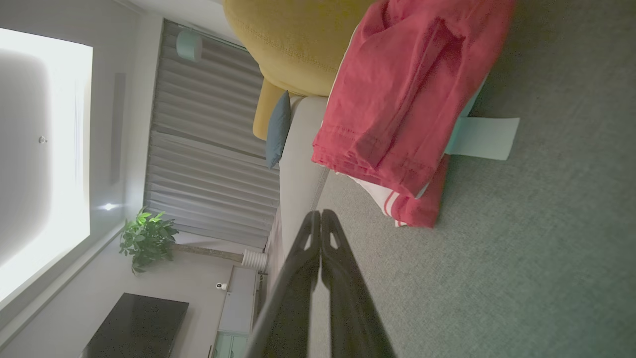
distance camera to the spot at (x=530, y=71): 13.2 cm
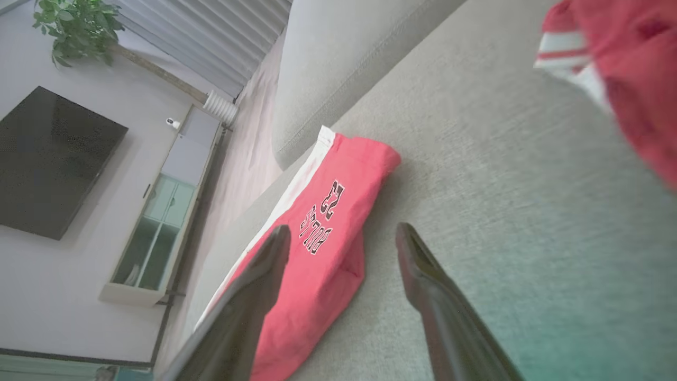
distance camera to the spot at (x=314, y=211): 22.8 cm
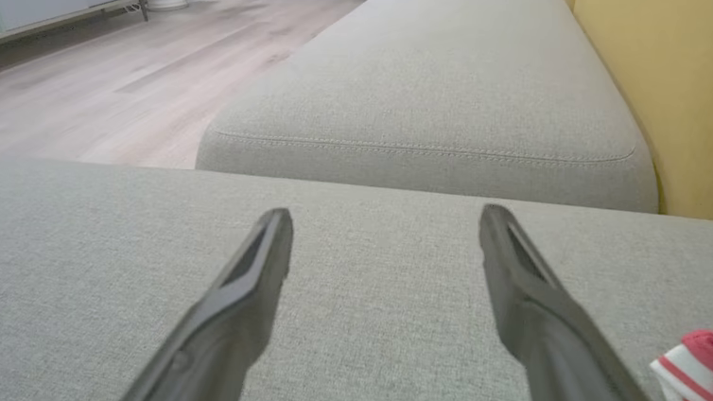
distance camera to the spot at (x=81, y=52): 236.3 cm
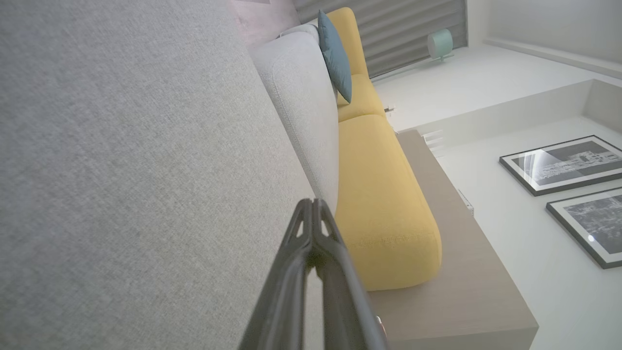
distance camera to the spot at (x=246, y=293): 21.4 cm
